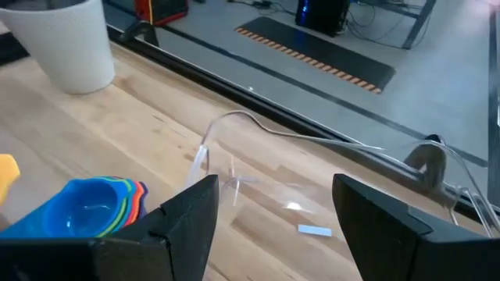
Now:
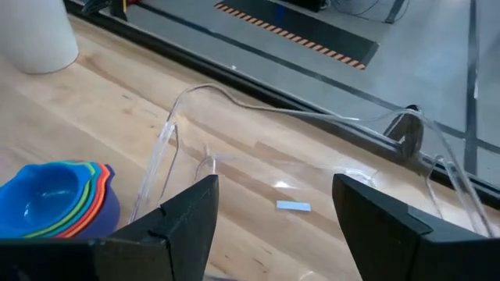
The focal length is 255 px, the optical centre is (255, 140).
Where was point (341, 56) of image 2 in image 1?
[357, 80]
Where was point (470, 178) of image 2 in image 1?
[496, 211]
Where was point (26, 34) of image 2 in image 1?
[75, 60]
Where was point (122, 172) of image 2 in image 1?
[154, 190]
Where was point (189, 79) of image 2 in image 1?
[214, 102]
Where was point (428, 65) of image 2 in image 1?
[447, 91]
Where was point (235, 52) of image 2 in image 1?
[253, 74]
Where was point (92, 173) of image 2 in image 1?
[129, 190]
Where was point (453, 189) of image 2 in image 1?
[480, 222]
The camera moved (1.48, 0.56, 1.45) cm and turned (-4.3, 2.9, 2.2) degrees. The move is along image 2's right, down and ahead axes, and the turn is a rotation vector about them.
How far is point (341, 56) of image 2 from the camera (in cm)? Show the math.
Match in image 1: (357, 80)
Lens distortion: small
Without the rotation = (357, 80) rotated by (4.3, -2.9, -2.2) degrees = (342, 57)
Disparity in x = 342 − 341 = 1 px, too small to triangulate
Depth ≈ 207.0 cm
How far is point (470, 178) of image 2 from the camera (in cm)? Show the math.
Match in image 1: (496, 211)
Lens distortion: small
Without the rotation = (496, 211) rotated by (4.3, -2.9, -2.2) degrees = (471, 180)
Disparity in y = 180 − 178 = 2 px, too small to triangulate
Depth ≈ 32.2 cm
